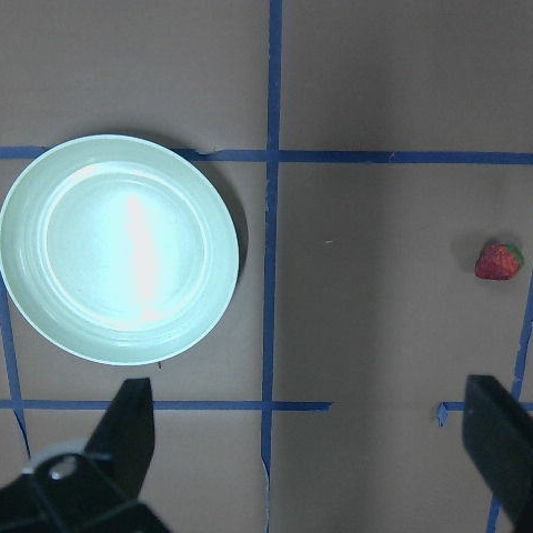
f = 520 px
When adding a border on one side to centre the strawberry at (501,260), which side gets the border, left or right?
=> right
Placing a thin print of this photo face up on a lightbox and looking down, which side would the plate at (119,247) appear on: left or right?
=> left
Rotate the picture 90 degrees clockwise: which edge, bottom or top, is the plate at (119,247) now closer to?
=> top
